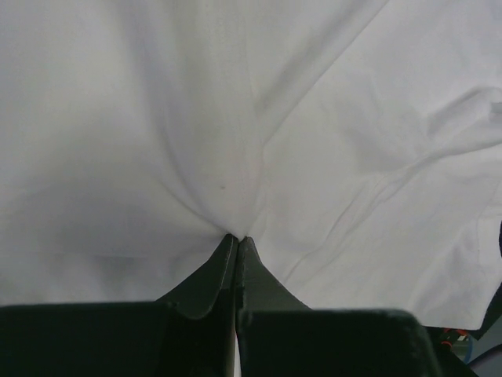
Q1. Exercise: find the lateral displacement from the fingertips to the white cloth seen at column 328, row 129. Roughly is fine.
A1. right 48 mm

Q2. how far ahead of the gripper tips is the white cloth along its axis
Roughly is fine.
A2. 56 mm

